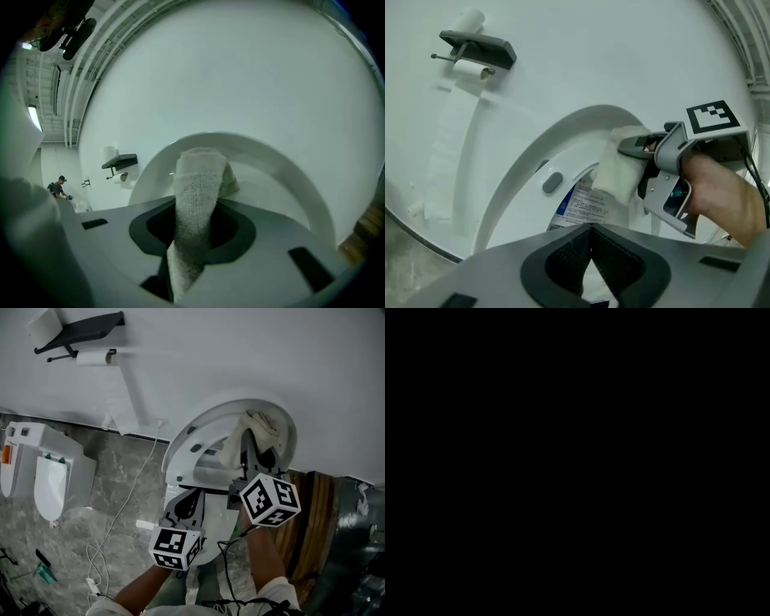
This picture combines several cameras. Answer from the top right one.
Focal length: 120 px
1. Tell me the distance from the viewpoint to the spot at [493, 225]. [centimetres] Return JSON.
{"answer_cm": 14.9}
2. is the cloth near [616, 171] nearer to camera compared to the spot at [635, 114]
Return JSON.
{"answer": true}
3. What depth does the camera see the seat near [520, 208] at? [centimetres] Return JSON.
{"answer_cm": 16.6}
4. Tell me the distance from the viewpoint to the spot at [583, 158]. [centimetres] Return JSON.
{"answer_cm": 22.0}
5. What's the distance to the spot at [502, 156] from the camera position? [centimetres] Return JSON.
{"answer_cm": 37.0}
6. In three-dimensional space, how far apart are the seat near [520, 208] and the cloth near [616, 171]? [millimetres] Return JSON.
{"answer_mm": 164}
